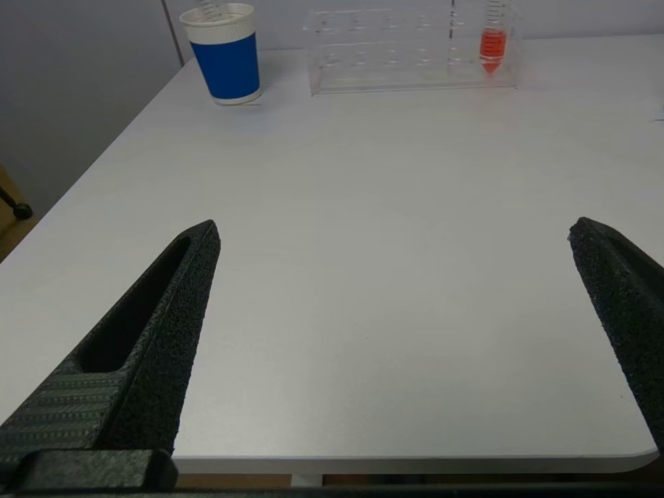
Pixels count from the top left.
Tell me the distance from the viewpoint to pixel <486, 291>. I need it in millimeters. 272
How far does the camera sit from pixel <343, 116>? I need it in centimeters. 47.5
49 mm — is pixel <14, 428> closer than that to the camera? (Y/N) N
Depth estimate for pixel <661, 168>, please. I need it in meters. 0.347
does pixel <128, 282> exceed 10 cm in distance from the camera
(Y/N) Y
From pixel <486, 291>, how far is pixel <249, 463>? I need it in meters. 0.165
